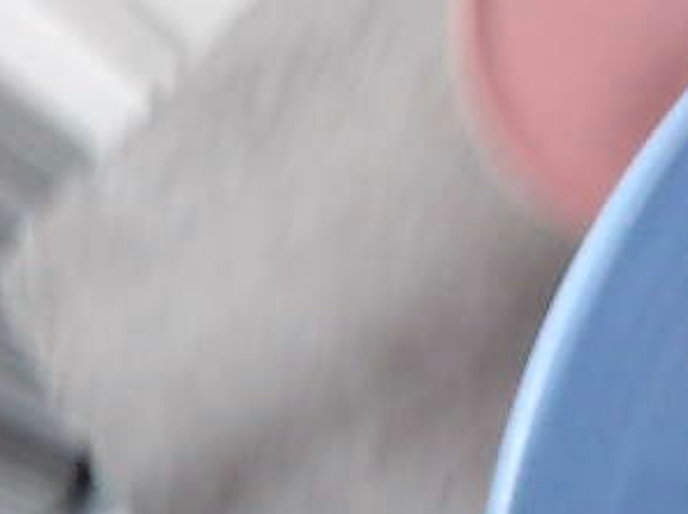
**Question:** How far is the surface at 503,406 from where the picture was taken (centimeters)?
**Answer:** Roughly 51.5 cm.

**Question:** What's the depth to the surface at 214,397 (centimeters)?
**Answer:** It's 64.4 cm away.

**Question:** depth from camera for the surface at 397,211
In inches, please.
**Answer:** Its depth is about 25.1 in.

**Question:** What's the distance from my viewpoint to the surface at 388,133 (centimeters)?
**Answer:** 68.0 cm from the camera.

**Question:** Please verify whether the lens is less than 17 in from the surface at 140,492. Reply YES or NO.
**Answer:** NO

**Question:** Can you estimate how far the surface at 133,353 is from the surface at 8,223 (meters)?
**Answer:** That's roughly 0.960 m.

